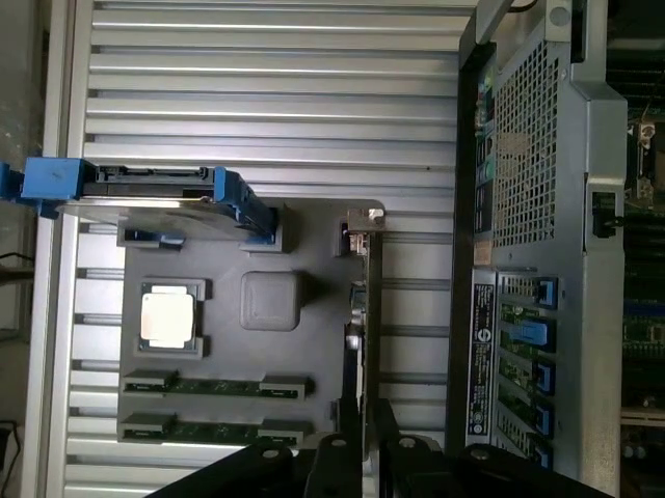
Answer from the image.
<question>Which one's further back, the spot at pixel (649, 206) or the spot at pixel (601, 470)?</question>
<answer>The spot at pixel (649, 206)</answer>
<question>How far does the spot at pixel (517, 132) sit from the spot at pixel (81, 316)?</question>
<answer>Approx. 37.2 cm</answer>
<question>What's the distance to the spot at pixel (517, 132) from the camera position?</question>
<answer>Approx. 25.2 cm</answer>
<question>Give me the range from the camera to the spot at pixel (81, 316).</question>
<answer>Approx. 35.3 cm</answer>
<question>Give me the depth of the spot at pixel (17, 296).</question>
<answer>Approx. 109.9 cm</answer>
<question>please estimate depth for the spot at pixel (435, 228)</question>
<answer>Approx. 34.7 cm</answer>
<question>How far are the spot at pixel (396, 156) and the spot at pixel (649, 206) from each other?</question>
<answer>Approx. 20.3 cm</answer>
